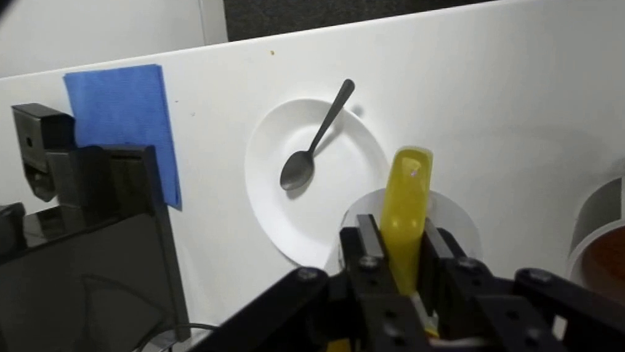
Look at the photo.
distance from camera to the white plate seen at (265, 156), in cm? Roughly is fine. Digits only.

47

Length of the straight line joining the metal spoon seen at (297, 171) and point (384, 58), in cm? Roughly is fine. Digits only.

14

Check whether the distance from the camera to the metal spoon seen at (297, 171) exceeds 80 cm. Yes or no?

no

I need the actual distance from point (155, 139) to the white plate seen at (265, 156), not the on-screen one. (in cm) Roughly is fine. Digits only.

21

Which one is deeper in the image, the blue cloth seen at (122, 105) or point (31, 40)?

point (31, 40)

